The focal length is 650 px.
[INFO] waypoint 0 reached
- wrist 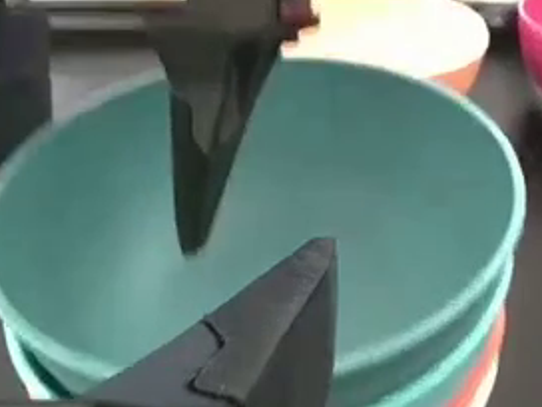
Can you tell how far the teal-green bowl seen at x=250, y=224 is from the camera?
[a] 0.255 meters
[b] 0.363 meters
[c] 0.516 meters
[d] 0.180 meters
a

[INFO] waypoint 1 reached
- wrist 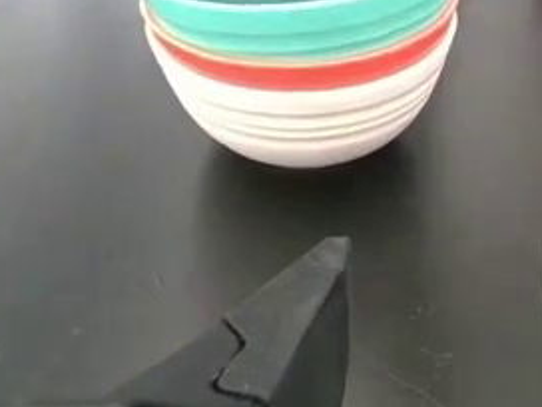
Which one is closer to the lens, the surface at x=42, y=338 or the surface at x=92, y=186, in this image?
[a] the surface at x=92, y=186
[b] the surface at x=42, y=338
b

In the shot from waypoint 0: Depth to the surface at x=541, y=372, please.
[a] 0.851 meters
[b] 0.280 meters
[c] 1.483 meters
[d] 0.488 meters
b

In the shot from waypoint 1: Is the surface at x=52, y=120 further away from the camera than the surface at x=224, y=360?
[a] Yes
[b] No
a

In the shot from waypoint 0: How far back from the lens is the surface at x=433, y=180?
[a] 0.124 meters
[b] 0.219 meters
b

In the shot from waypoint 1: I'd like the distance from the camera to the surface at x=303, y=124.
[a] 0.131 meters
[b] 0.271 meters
b

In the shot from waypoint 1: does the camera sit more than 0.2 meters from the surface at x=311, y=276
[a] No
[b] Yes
a

